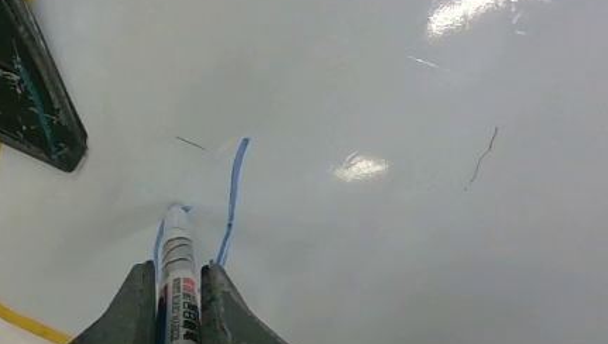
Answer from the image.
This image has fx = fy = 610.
Input: I want to know how far point (580, 66) is from the camera. (in centimetres)
Output: 19.4 cm
Input: whats closer to the camera point (600, 237) or point (13, 4)
Output: point (13, 4)
Input: Taking 8 cm as the threshold, is point (124, 17) beyond it from the camera? (Y/N)
Output: Y
Input: What's the camera depth reading for point (137, 134) (centimetres)?
Output: 20.7 cm
Input: how far away is point (380, 33) from the camera in this shot
(in centimetres)
Output: 19.3 cm
